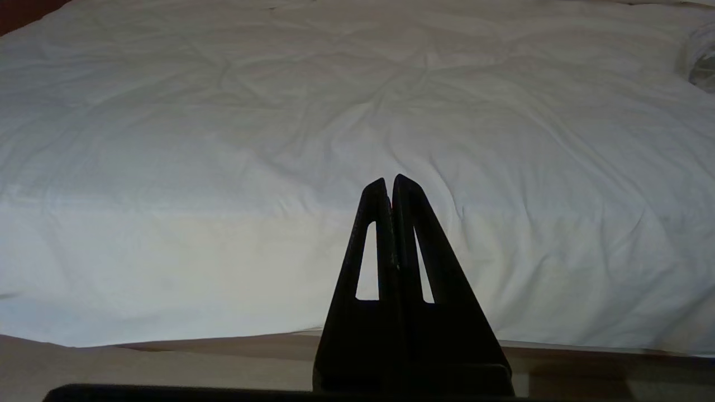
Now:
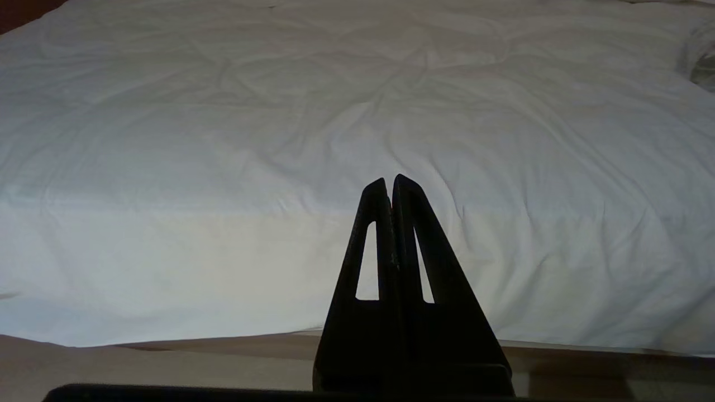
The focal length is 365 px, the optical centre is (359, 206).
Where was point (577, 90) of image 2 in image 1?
[576, 91]
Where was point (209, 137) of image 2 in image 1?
[209, 138]
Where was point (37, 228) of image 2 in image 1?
[38, 228]
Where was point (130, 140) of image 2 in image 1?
[131, 140]
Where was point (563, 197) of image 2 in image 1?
[562, 198]
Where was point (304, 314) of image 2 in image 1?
[303, 315]
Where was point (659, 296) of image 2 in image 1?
[659, 296]
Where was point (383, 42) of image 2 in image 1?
[383, 43]
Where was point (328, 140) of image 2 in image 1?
[329, 141]
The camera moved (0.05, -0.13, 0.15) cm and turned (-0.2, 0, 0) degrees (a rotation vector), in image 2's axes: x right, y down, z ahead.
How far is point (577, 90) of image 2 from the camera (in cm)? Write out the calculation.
Same point in image 1: (576, 91)
Lens distortion: small
Without the rotation = (576, 91) rotated by (0.2, 0, 0) degrees = (576, 90)
Shift in x = 576 - 577 = -1 px, too small to triangulate
Depth by eye ≈ 48.3 cm
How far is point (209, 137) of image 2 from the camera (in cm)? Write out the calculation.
Same point in image 1: (209, 138)
Lens distortion: small
Without the rotation = (209, 138) rotated by (0.2, 0, 0) degrees = (209, 137)
Shift in x = 209 - 209 = 0 px, too small to triangulate
Depth by eye ≈ 43.3 cm
